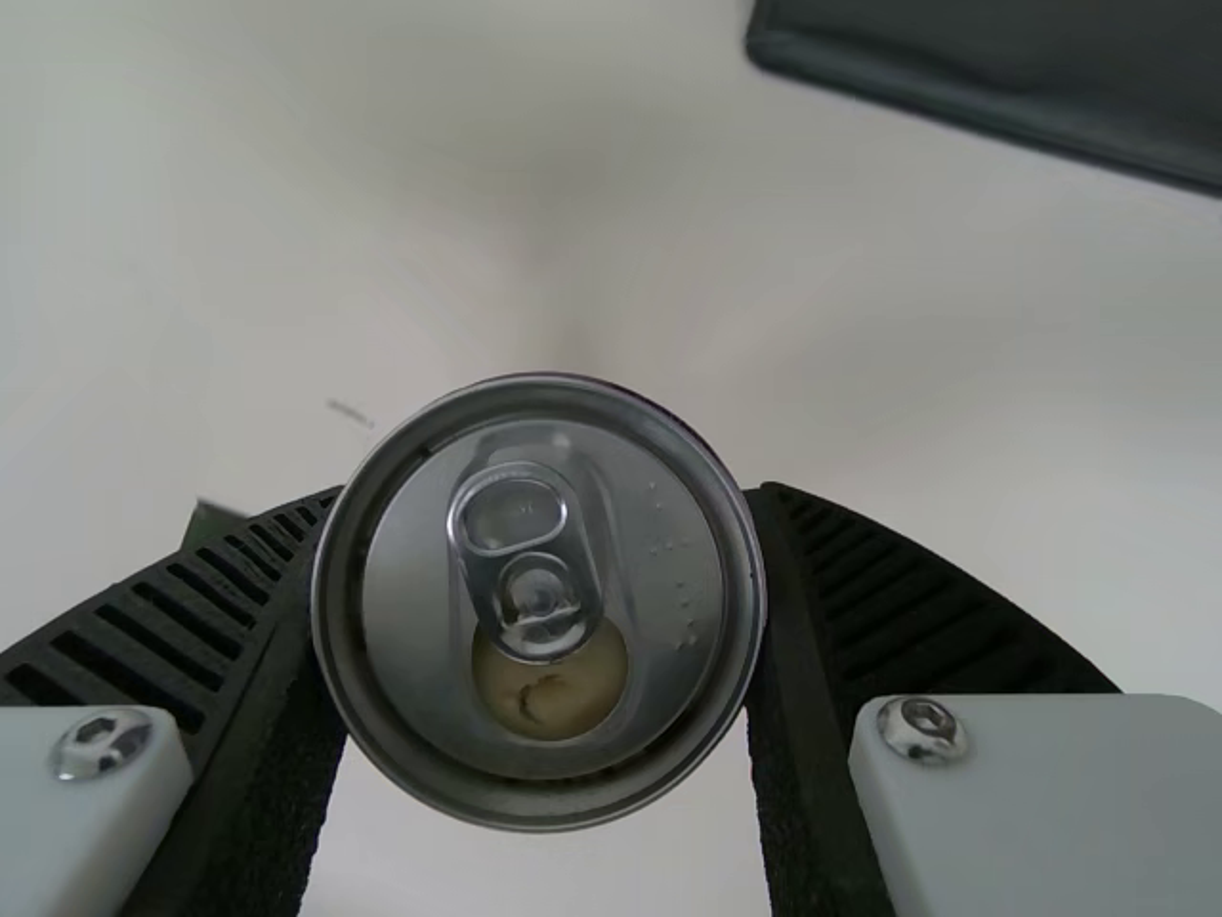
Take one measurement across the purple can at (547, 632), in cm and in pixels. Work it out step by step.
Actual span ≈ 5.4 cm
Edges: (477, 385), (602, 822)
Apparent span = √((602 - 477)² + (822 - 385)²) = 455 px
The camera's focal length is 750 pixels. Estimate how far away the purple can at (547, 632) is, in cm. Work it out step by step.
Distance from the camera = focal length · actual span / apparent span = 750 · 5.4 / 455 = 8.9 cm
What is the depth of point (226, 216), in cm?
32.8
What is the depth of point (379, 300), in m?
0.322
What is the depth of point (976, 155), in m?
0.312
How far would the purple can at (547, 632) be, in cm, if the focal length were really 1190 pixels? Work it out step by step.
Distance from the camera = focal length · actual span / apparent span = 1190 · 5.4 / 455 = 14.1 cm
